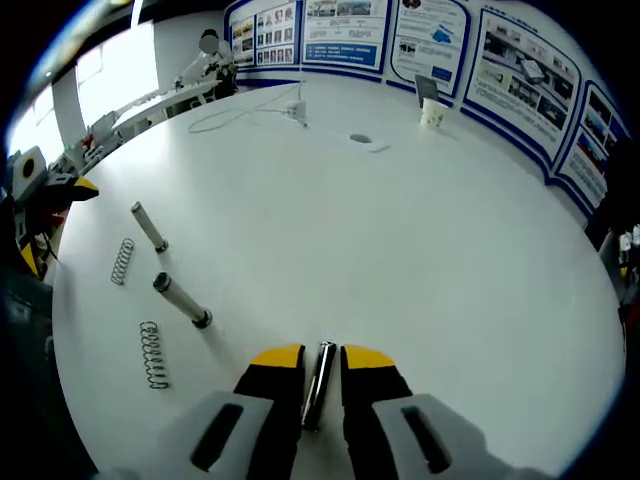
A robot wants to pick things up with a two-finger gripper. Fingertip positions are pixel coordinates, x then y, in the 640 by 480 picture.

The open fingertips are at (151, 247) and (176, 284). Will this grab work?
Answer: No

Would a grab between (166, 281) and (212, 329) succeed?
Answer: Yes

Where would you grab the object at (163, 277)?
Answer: [[169, 339], [204, 271]]

